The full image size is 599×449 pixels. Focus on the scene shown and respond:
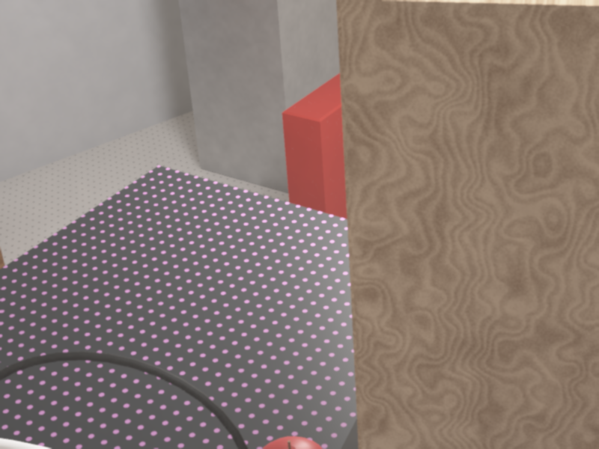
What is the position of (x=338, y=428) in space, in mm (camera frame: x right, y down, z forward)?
(38, 201, 1058)

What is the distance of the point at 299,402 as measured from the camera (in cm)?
109.5

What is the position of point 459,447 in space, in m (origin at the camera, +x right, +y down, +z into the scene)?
(0.115, 0.160, 0.770)

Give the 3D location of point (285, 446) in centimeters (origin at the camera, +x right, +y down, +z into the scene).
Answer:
(-1.2, 19.4, 94.0)

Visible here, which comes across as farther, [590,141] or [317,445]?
[317,445]

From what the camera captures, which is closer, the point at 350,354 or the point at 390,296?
the point at 390,296

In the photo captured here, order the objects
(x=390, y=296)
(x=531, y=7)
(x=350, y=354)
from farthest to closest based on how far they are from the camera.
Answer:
(x=350, y=354) → (x=390, y=296) → (x=531, y=7)

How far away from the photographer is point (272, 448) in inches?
37.10

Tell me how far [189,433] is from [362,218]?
45.7 cm

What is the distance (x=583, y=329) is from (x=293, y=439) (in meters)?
0.343

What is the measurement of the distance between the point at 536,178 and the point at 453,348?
0.143 meters

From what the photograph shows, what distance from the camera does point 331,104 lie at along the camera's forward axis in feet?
7.582

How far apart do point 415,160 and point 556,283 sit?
0.396ft

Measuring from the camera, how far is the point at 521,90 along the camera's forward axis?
0.616m

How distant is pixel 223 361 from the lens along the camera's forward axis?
1.160m

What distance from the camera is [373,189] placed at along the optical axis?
676mm

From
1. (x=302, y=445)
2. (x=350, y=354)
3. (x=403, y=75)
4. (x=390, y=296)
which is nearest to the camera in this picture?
(x=403, y=75)

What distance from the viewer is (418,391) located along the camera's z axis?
752 millimetres

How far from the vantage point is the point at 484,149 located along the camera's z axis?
64.1 centimetres

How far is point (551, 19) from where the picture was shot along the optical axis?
0.590 meters

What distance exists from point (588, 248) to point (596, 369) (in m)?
0.094

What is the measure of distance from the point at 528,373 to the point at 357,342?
11.7cm

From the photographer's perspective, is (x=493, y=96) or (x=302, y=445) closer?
(x=493, y=96)
